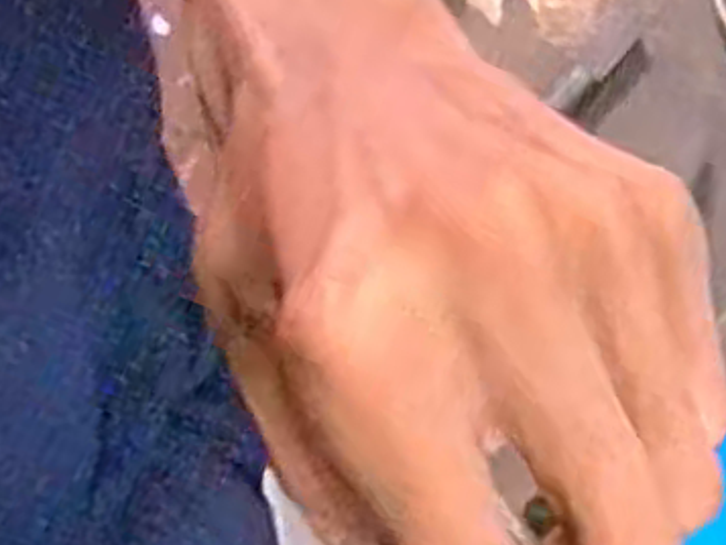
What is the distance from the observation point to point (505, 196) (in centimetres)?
16.6

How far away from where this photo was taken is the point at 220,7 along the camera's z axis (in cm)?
23.7

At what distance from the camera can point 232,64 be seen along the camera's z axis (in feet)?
0.76

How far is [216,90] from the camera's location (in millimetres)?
239

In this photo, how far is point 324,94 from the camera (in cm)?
21.4

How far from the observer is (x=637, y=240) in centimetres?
17.8

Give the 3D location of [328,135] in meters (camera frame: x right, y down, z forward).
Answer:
(-0.005, -0.023, 0.203)

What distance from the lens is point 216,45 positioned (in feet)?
0.78

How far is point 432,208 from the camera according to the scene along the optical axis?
0.17 meters

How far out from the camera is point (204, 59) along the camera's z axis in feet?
0.79

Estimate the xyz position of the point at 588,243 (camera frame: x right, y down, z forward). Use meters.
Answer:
(0.033, -0.004, 0.172)
